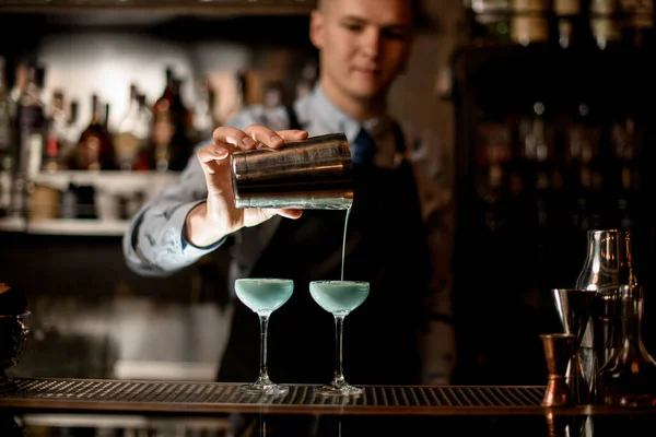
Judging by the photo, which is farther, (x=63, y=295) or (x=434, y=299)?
(x=63, y=295)

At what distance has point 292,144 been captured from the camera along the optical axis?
1146 mm

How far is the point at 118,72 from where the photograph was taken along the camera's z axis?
2896 mm

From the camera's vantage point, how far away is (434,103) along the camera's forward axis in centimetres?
292

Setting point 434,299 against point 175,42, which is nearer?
point 434,299

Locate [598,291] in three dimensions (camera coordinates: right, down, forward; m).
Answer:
(0.46, 0.12, 1.15)

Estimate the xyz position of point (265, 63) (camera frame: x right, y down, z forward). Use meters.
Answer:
(-0.27, -0.66, 2.89)

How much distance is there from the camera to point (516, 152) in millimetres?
2602

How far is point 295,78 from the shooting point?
2865mm

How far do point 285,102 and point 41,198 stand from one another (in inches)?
40.8

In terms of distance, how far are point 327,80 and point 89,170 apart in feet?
3.50

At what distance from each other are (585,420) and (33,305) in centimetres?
250

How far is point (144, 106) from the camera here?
2773 mm

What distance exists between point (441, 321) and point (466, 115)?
2.52ft

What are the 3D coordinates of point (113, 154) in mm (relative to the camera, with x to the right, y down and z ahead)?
(-871, -259, 2734)

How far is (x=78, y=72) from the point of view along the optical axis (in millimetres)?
2906

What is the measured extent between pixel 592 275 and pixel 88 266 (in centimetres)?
228

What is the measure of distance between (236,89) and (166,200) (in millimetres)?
1201

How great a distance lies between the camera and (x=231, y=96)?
2.88m

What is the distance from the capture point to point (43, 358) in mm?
2814
